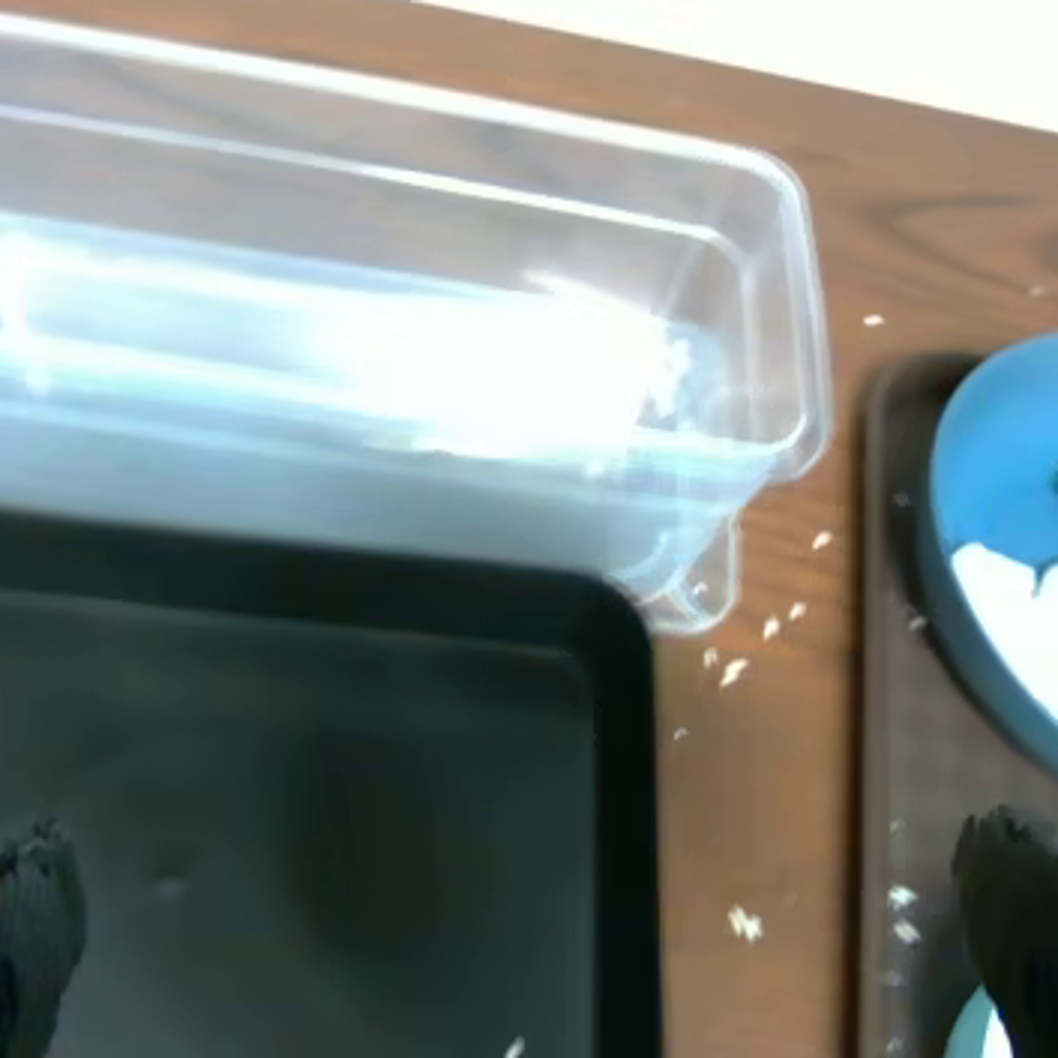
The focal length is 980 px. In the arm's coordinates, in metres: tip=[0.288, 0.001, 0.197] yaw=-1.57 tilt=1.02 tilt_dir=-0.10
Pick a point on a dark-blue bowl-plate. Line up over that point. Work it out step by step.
Dark-blue bowl-plate: pixel (1035, 400)
Spot straight below the gripper: (390, 1028)
Error right in the picture ≈ 0.238 m
Error up in the picture ≈ 0.224 m
Picture right, in the arm's axes = (cos(yaw), sin(yaw)) = (cos(-1.57), sin(-1.57)) = (0.001, -1.000)
Picture up, in the arm's axes = (-sin(yaw), cos(yaw)) = (1.000, 0.001)
Move = error right · picture right + error up · picture up = 0.238 · (0.001, -1.000) + 0.224 · (1.000, 0.001) = (0.224, -0.238) m
Goal = tip + move = (0.288, 0.001) + (0.224, -0.238) = (0.512, -0.237) m
Length of the move = √(0.224² + (-0.238)²) = 0.327 m
Lined up before the move (within 0.02 m)? 0.327 ≥ 0.02, so no
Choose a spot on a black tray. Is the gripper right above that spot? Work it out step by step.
Black tray: pixel (322, 732)
Spot straight below the gripper: (390, 1028)
Error right in the picture ≈ -0.027 m
Error up in the picture ≈ 0.083 m
Picture right, in the arm's axes = (cos(yaw), sin(yaw)) = (cos(-1.57), sin(-1.57)) = (0.001, -1.000)
Picture up, in the arm's axes = (-sin(yaw), cos(yaw)) = (1.000, 0.001)
Move = error right · picture right + error up · picture up = -0.027 · (0.001, -1.000) + 0.083 · (1.000, 0.001) = (0.083, 0.027) m
Goal = tip + move = (0.288, 0.001) + (0.083, 0.027) = (0.371, 0.028) m
Length of the move = √(0.083² + 0.027²) = 0.087 m
Lined up (within 0.02 m)? 0.087 ≥ 0.02, so no
